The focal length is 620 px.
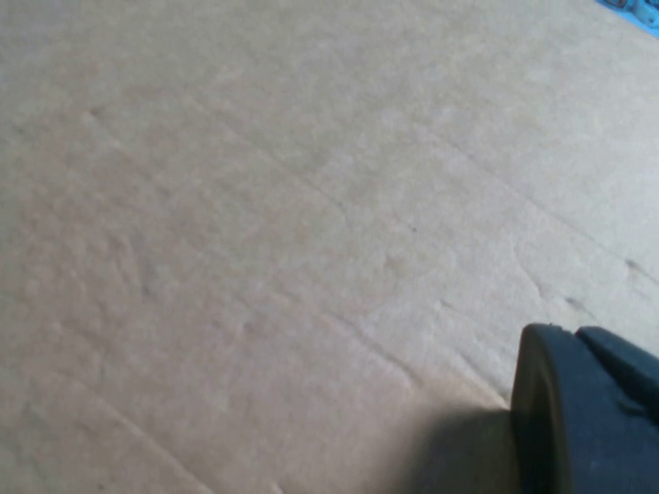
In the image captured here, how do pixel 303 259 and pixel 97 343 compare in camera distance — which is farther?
pixel 303 259

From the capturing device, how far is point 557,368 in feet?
0.333

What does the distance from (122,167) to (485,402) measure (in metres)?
0.108

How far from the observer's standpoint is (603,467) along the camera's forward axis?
76 mm

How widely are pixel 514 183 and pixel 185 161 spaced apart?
0.346 feet

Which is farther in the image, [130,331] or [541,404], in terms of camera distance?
[130,331]

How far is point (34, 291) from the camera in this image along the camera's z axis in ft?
0.436

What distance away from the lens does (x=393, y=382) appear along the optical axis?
0.145 metres

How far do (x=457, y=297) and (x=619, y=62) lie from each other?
0.171m

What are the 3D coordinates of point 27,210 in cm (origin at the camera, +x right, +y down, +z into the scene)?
(-6.8, -1.0, 14.5)

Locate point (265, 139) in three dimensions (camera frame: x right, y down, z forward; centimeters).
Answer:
(-1.7, -3.4, 18.3)

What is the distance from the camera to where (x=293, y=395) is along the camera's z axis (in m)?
0.135

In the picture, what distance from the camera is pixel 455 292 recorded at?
0.551 feet

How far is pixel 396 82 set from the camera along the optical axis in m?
0.220

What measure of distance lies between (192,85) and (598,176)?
141 millimetres

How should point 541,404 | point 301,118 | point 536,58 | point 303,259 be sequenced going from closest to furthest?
point 541,404 → point 303,259 → point 301,118 → point 536,58

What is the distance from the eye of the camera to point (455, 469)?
136 millimetres

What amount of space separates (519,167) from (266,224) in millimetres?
96

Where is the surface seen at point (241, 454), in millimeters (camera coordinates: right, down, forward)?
(-16, 39, 124)

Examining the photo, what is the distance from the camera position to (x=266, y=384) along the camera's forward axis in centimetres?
13.5

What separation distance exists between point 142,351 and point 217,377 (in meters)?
0.017

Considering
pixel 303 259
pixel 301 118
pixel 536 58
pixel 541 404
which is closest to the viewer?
pixel 541 404
